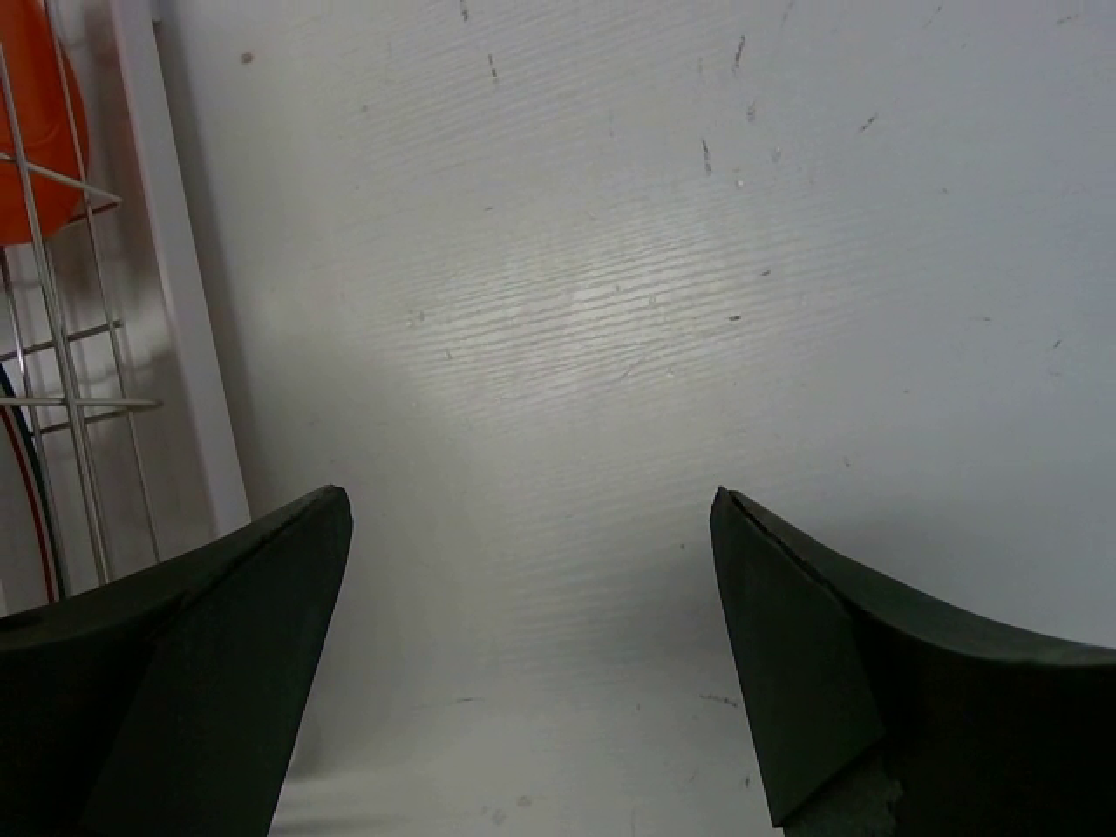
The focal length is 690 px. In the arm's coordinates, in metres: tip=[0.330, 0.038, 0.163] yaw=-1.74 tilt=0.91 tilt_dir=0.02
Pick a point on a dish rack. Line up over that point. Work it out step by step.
Dish rack: pixel (136, 353)
Going straight down, the gripper lands at: (625, 469)
Error right in the image ≈ -0.239 m
Error up in the image ≈ 0.053 m
Image right, in the arm's axes = (cos(yaw), sin(yaw)) = (cos(-1.74), sin(-1.74)) = (-0.168, -0.986)
Image up, in the arm's axes = (-sin(yaw), cos(yaw)) = (0.986, -0.168)
Move = error right * image right + error up * image up = -0.239 * (-0.168, -0.986) + 0.053 * (0.986, -0.168) = (0.092, 0.227) m
New position = tip + move = (0.330, 0.038) + (0.092, 0.227) = (0.422, 0.265) m
Distance to move = sqrt(0.092^2 + 0.227^2) = 0.245 m
Lined up before the move (within 0.02 m)? 0.245 >= 0.02, so no
